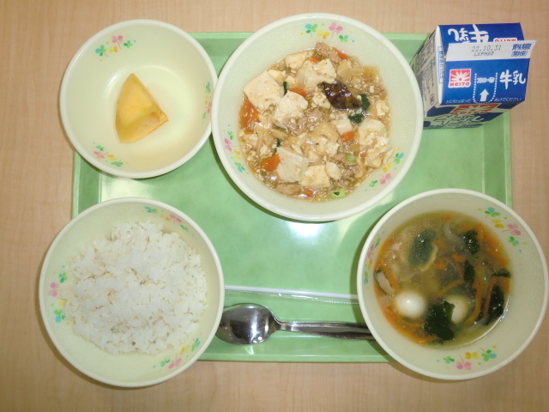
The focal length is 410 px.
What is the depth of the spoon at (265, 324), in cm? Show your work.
Edges: (216, 329), (368, 328)
True span across the view: about 12.2 cm
Apparent span = sqrt((368 - 216)^2 + (329 - 328)^2) = 152 px
Distance = focal length * true span / apparent span = 410 * 12.2 / 152 = 32.9 cm
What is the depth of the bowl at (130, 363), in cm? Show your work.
Edges: (132, 197), (132, 388)
True span across the view: about 14.8 cm
Apparent span = 388 - 197 = 191 px
Distance = focal length * true span / apparent span = 410 * 14.8 / 191 = 31.8 cm
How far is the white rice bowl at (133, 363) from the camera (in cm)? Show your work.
Edges: (130, 197), (130, 388)
True span across the view: about 14.8 cm
Apparent span = 388 - 197 = 191 px
Distance = focal length * true span / apparent span = 410 * 14.8 / 191 = 31.8 cm
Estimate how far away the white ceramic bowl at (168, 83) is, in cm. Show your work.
Edges: (137, 19), (137, 178)
True span across the view: about 12.9 cm
Apparent span = 178 - 19 = 159 px
Distance = focal length * true span / apparent span = 410 * 12.9 / 159 = 33.3 cm
